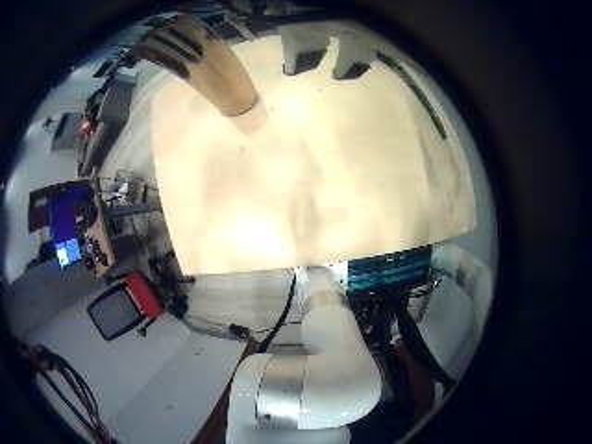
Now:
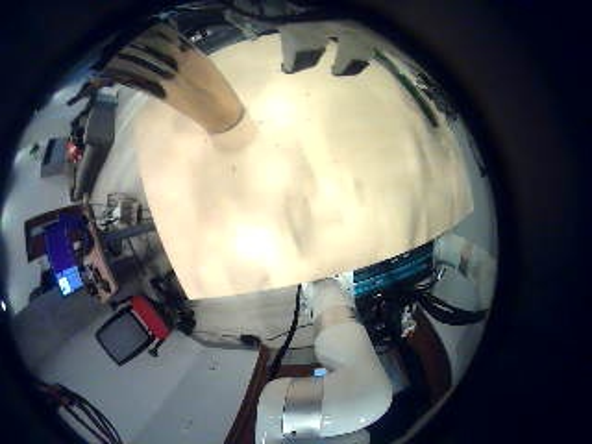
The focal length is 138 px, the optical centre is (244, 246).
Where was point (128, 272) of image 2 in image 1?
[127, 250]
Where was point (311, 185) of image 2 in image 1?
[316, 175]
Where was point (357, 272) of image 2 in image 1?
[353, 265]
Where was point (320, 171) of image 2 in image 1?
[326, 162]
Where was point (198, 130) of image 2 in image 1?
[213, 112]
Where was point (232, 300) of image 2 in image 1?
[226, 288]
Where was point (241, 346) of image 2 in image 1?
[229, 336]
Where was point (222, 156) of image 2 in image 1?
[234, 138]
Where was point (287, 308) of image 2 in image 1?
[279, 301]
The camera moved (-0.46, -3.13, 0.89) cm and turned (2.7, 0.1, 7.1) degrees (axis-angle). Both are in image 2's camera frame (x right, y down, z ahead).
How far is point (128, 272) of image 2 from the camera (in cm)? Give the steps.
In image 1: (127, 250)
Lens distortion: too large to triangulate
Estimated depth: about 158.4 cm
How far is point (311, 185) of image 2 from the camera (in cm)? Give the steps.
In image 1: (316, 175)
Lens distortion: too large to triangulate
Estimated depth: about 24.0 cm
